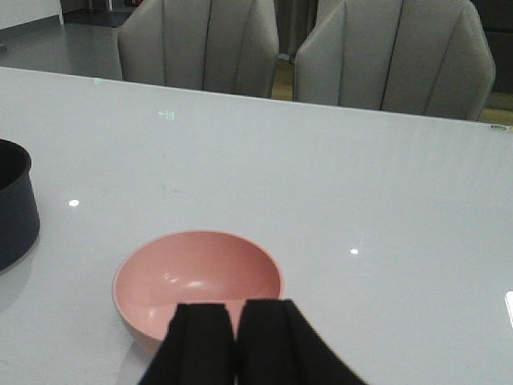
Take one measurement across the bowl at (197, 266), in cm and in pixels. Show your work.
True size ~ 13.2 cm
Edge pixels: (115, 302), (277, 265)
Size in the image = sqrt((277 - 115)**2 + (302 - 265)**2) = 166 px
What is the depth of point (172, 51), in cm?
136.2
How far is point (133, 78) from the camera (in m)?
1.354
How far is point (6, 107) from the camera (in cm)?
82.5
